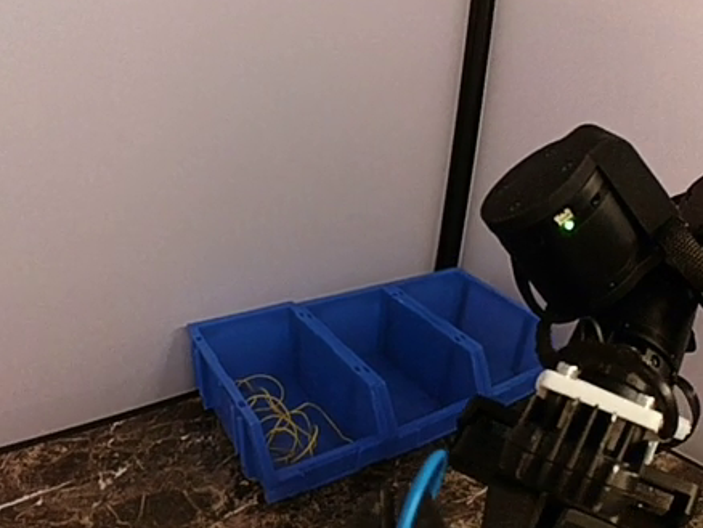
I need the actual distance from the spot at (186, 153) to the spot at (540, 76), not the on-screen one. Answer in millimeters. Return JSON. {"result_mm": 538}
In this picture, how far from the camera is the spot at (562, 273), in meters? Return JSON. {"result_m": 0.21}
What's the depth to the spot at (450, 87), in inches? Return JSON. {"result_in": 34}
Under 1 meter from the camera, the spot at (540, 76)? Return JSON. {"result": true}
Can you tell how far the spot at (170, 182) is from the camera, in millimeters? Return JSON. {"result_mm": 621}
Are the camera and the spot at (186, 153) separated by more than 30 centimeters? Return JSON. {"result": true}
